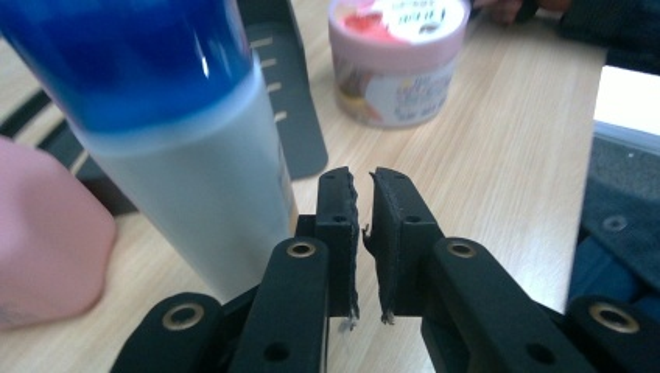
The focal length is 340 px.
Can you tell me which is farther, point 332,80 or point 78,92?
point 332,80

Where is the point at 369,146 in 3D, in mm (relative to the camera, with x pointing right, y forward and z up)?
(29, 250, 30)

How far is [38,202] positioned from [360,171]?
0.177 m

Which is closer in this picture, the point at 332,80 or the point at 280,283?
the point at 280,283

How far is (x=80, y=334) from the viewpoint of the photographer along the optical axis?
0.178 m

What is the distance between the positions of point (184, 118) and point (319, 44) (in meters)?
0.298

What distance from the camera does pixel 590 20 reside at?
0.303 m

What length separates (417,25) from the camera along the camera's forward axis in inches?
8.50

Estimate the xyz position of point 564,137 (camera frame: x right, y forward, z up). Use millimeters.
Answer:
(171, 245, 36)

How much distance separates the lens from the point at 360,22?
223 millimetres

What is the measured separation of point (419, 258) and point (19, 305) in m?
0.186

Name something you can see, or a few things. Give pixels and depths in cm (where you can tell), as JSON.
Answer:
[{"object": "white bottle", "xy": [193, 179]}, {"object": "dark tray", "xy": [301, 117], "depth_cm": 27.2}, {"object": "tub", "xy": [397, 53], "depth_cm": 21.0}]

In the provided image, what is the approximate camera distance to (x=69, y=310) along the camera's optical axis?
0.174 metres

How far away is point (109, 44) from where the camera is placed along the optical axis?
6.3cm

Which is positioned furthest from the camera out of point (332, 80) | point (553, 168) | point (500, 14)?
point (500, 14)

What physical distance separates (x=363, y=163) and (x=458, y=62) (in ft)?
0.500

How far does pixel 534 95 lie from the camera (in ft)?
0.901

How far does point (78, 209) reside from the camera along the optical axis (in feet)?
0.589
